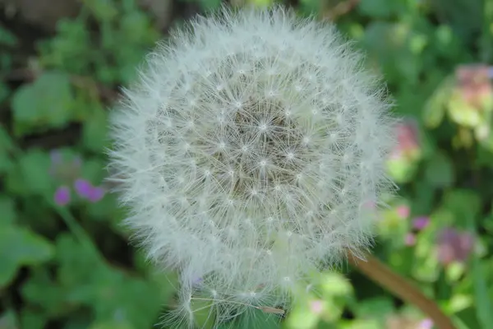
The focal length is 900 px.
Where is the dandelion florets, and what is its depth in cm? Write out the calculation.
Pixel: (251, 155)
Endpoints: (218, 318), (292, 15)
Size in pixels = √((292 - 218)² + (318 - 15)²) = 312 px
True size ≈ 5.0 cm
Distance = focal length · true size / size in pixels = 900 · 5.0 / 312 = 14.4 cm
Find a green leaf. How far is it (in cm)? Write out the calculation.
Pixel: (43, 104)
Endpoints: (14, 128), (70, 81)
Size in pixels = √((70 - 14)² + (128 - 81)²) = 73 px
True size ≈ 1.8 cm
Distance = focal length · true size / size in pixels = 900 · 1.8 / 73 = 22.2 cm
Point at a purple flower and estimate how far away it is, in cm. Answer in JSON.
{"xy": [453, 246], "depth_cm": 19.6}
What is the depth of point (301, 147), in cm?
14.3
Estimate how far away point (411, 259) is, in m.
0.199
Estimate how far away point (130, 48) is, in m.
0.224
